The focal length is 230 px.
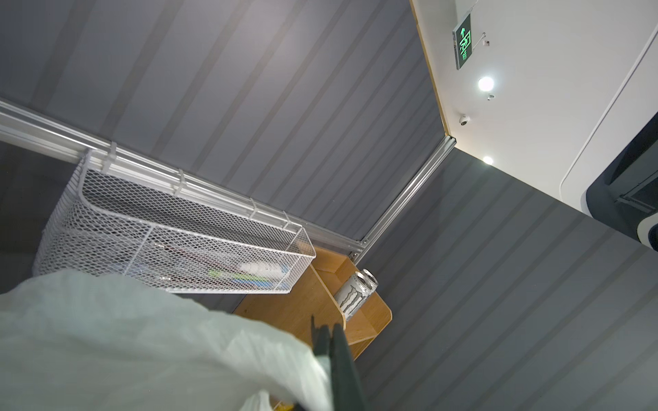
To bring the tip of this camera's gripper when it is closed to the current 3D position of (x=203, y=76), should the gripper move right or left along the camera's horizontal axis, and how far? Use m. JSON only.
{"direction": "left", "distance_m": 0.173}

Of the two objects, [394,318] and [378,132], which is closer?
[378,132]

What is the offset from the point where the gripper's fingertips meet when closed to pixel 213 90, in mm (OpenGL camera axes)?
(-168, 208, -242)

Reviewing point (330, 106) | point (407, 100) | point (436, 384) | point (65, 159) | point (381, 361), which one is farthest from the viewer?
point (381, 361)

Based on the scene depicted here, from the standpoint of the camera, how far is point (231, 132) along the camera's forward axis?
38.4cm

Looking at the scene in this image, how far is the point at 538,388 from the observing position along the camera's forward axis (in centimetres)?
55.2

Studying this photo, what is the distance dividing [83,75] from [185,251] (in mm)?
235

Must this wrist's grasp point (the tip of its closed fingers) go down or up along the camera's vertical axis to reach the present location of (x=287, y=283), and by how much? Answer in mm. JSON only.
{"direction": "down", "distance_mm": 110}

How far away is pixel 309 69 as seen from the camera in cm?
39.4

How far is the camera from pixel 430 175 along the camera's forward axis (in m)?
0.822

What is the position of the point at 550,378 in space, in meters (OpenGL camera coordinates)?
(0.526, -0.382, -0.545)

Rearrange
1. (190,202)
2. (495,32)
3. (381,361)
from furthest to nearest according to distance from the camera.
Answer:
(495,32)
(381,361)
(190,202)

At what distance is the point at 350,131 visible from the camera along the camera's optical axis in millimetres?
530

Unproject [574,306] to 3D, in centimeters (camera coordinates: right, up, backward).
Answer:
(58.9, -22.6, -55.2)

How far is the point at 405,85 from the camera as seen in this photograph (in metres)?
0.544

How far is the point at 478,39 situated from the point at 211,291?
2538 mm

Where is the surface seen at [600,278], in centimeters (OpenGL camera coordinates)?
(63.8, -15.9, -54.0)

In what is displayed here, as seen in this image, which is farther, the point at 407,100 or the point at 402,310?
the point at 402,310

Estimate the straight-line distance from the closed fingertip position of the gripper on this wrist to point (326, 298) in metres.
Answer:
0.458

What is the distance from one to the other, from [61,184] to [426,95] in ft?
2.391

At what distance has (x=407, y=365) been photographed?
28.19 inches

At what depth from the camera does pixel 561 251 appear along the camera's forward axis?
58.8 centimetres

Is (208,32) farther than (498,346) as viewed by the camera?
No

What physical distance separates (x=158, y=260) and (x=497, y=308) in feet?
2.592

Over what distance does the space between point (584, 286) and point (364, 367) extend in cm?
64.1

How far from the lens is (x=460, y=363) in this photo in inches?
25.41

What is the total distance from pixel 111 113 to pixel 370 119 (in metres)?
0.458
